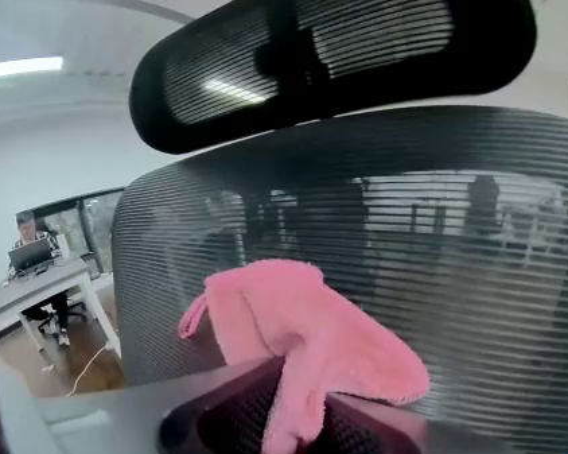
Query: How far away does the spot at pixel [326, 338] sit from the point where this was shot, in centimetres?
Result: Maybe 9.1 centimetres.
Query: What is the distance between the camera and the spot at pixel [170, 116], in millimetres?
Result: Somewhere near 208 millimetres.
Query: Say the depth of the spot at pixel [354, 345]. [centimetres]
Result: About 8.8 centimetres.
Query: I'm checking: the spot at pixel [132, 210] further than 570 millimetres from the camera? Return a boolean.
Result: false
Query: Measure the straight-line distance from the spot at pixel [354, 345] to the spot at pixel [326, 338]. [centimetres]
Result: Around 1.6 centimetres, point to point.
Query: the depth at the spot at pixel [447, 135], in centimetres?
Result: 8.9 centimetres or so.
